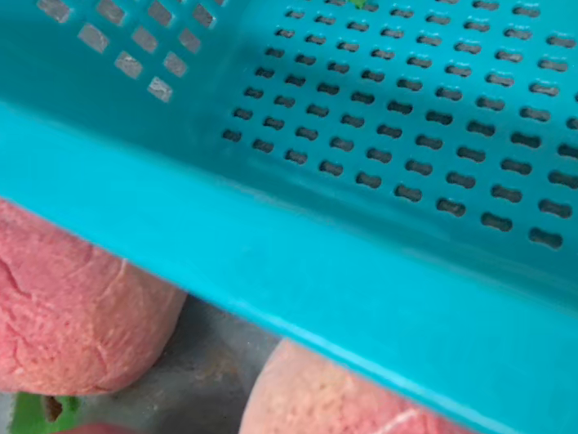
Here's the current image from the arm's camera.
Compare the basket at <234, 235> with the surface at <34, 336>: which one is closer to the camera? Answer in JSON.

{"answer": "basket at <234, 235>"}

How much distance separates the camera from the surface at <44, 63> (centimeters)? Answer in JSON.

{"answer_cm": 18.8}

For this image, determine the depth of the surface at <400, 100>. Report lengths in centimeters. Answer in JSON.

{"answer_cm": 18.7}

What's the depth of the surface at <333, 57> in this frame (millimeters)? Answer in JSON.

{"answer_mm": 207}

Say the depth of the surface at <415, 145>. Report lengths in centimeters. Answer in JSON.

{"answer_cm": 17.8}

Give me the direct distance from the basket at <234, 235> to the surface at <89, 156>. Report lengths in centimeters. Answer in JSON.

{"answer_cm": 2.9}

